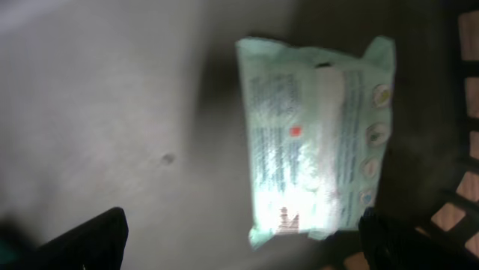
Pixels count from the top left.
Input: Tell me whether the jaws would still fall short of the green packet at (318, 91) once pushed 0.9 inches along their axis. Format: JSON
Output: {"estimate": true}
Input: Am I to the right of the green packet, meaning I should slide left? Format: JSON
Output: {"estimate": false}
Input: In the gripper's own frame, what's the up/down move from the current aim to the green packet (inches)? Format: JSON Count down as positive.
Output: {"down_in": -1.6}
